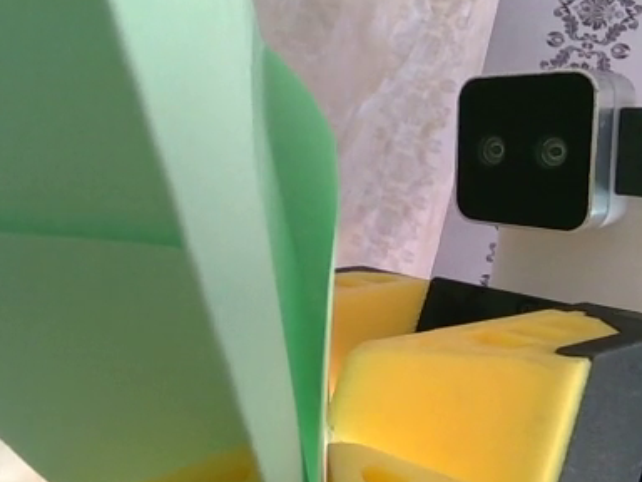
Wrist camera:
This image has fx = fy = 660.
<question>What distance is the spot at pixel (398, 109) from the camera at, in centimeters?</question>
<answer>31.0 cm</answer>
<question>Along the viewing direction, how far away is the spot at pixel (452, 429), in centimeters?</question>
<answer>9.6 cm</answer>
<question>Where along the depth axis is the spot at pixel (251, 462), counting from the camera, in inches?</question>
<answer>3.2 in</answer>
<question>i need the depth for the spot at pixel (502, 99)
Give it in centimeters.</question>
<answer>17.3 cm</answer>
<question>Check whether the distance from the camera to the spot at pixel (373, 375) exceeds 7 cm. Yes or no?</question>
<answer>yes</answer>
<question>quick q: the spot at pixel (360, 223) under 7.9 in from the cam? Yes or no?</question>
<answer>no</answer>
